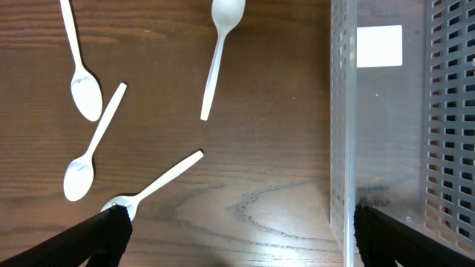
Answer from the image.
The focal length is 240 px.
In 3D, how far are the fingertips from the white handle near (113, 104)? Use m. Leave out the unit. 0.267
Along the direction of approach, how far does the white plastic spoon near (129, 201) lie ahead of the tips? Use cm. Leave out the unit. 16.4
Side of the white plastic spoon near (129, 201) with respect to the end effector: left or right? left
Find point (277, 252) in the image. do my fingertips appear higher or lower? higher
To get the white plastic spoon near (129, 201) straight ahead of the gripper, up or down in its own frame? down
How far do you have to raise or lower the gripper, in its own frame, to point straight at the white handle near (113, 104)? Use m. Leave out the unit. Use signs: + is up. -0.027
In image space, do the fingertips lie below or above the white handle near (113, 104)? below
